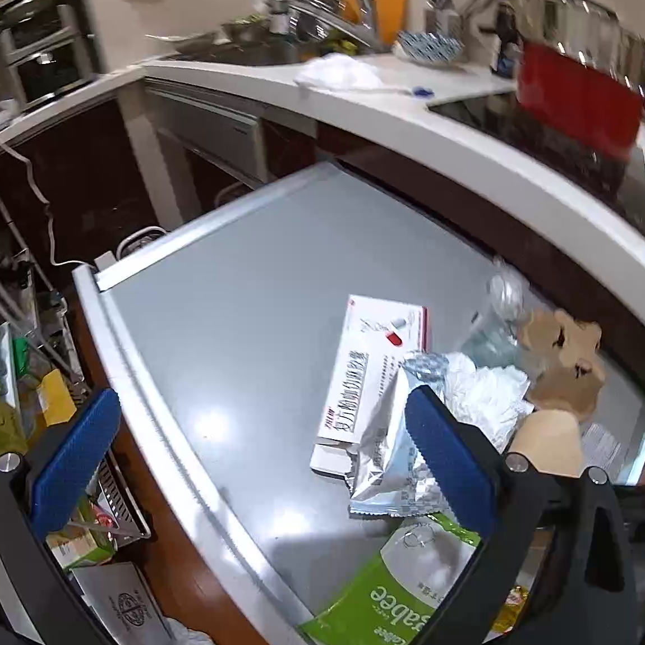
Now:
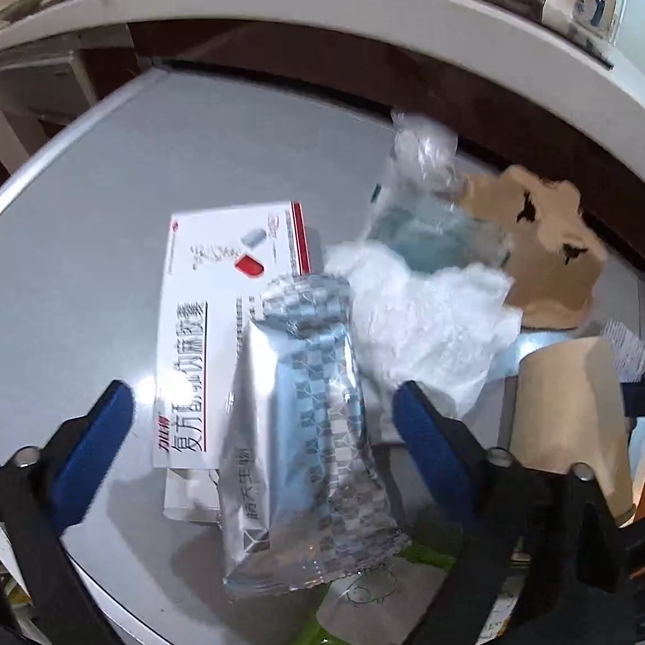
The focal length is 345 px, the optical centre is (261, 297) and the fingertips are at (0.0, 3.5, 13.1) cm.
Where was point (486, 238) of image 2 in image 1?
[528, 361]
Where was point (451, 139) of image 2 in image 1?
[524, 286]
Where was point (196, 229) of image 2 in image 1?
[365, 308]
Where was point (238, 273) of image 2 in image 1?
[387, 341]
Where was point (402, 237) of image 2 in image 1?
[479, 350]
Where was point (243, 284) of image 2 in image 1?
[389, 348]
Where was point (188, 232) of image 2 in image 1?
[360, 308]
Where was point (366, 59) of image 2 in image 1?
[485, 213]
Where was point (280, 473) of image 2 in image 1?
[396, 446]
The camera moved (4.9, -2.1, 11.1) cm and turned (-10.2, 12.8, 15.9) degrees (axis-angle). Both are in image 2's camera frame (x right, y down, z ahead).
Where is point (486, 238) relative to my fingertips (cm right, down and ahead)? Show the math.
Same point in image 1: (528, 361)
Lens distortion: too large to triangulate
Depth by eye ~ 14.3 cm
Right of the camera ~ 11.2 cm
Down from the camera ~ -2.9 cm
Offset = (right, down, depth) - fingertips = (11.2, -2.9, 14.3) - (0.0, 3.5, 13.1) = (11.2, -6.4, 1.2) cm
Would the fingertips close on that exact spot? no
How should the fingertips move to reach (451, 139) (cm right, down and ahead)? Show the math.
Same point in image 1: (524, 286)
Lens distortion: too large to triangulate
Depth by eye ~ 15.9 cm
Right of the camera ~ 10.7 cm
Down from the camera ~ -8.9 cm
Offset = (right, down, depth) - fingertips = (10.7, -8.9, 15.9) - (0.0, 3.5, 13.1) = (10.7, -12.4, 2.8) cm
Would the fingertips close on that exact spot? no
